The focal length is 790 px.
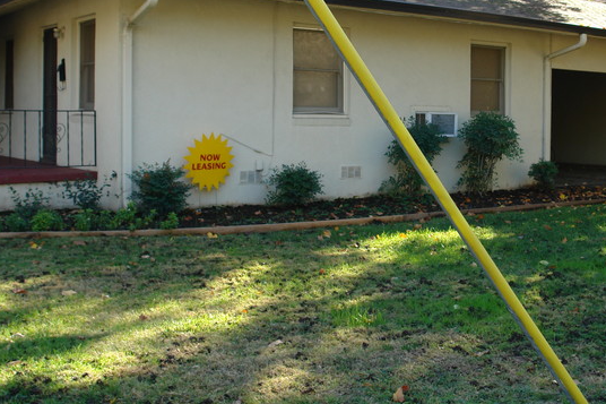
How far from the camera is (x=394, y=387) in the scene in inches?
173

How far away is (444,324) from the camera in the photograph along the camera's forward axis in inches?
216

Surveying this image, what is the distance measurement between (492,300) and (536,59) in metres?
8.16

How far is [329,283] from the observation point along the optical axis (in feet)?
22.1

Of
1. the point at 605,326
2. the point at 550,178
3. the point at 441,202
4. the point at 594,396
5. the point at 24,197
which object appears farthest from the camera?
the point at 550,178

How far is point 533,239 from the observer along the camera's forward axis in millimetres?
8591

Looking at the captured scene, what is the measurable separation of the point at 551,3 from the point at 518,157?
3.93 m

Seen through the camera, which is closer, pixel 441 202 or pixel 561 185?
pixel 441 202

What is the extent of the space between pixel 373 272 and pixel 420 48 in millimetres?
5633

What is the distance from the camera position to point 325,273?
714 centimetres

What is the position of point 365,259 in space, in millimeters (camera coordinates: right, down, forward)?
(613, 550, 7694)

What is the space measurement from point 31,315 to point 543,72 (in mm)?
9840

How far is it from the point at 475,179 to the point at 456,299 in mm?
6366

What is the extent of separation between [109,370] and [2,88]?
39.0 feet

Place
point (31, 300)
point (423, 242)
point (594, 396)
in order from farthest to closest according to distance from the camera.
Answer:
point (423, 242), point (31, 300), point (594, 396)

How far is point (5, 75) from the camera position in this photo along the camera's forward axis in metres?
15.2

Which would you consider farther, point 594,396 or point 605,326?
point 605,326

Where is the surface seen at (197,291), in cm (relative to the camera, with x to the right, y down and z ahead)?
(-81, 70, 658)

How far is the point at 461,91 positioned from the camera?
40.2ft

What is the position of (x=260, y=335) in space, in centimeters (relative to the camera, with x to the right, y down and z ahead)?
(-26, 86, 537)

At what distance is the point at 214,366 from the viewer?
4794 mm

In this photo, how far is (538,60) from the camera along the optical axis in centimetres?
1308

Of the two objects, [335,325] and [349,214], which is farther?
[349,214]
